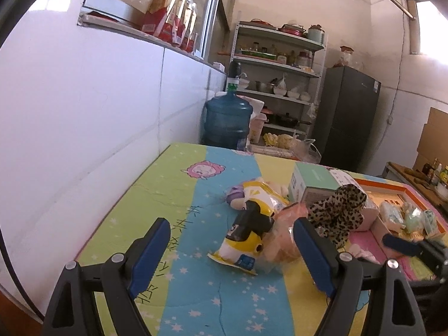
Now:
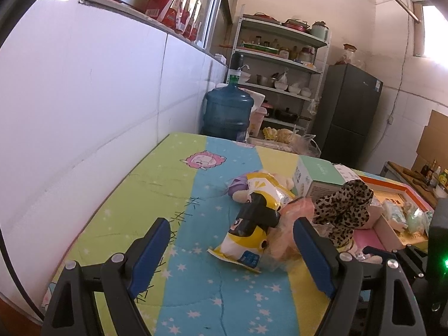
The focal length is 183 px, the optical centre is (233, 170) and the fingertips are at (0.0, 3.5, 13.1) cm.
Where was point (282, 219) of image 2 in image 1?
[275, 224]
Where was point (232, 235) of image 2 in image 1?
[229, 240]
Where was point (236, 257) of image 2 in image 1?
[233, 260]
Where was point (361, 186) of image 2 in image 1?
[354, 190]
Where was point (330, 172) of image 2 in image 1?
[325, 177]
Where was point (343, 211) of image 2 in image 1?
[337, 215]
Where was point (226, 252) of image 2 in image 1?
[224, 256]
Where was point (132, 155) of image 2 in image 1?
[135, 166]
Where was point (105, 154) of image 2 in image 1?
[110, 166]
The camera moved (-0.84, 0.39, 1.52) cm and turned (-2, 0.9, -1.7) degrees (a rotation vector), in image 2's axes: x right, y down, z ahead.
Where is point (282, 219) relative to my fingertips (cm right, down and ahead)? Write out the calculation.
In image 1: (275, 224)
Lens distortion: small
Without the rotation = (275, 224) rotated by (2, -0.9, 1.7) degrees = (270, 218)
Disparity in x = 270 - 282 = -12 px
Pixels from centre = 270 - 233 = 37 px
Depth = (focal length * move right - pixels from centre * move ahead) / disparity = (183 * (-0.84) - 37 * 1.52) / (-12) = (-153.72 - 56.24) / (-12) = -209.96 / (-12) = 17.5 cm
Right of the camera: about 4.9 cm
Down from the camera: about 4.9 cm
From the fingertips = (right, down, depth) - fingertips = (4.9, 4.9, 17.5) - (0.0, 3.5, 13.1) = (4.9, 1.4, 4.4) cm
Would closing now pinch that exact spot? no
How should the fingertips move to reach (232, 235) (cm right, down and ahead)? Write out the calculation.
In image 1: (229, 240)
Lens distortion: small
Without the rotation = (229, 240) rotated by (2, -0.9, 1.7) degrees = (224, 233)
Disparity in x = 224 - 232 = -8 px, too small to triangulate
Depth by eye: about 17.6 cm
Right of the camera: about 0.0 cm
Down from the camera: about 6.5 cm
From the fingertips = (right, down, depth) - fingertips = (0.0, 6.5, 17.6) - (0.0, 3.5, 13.1) = (0.0, 3.0, 4.5) cm
Would closing now pinch that exact spot? no
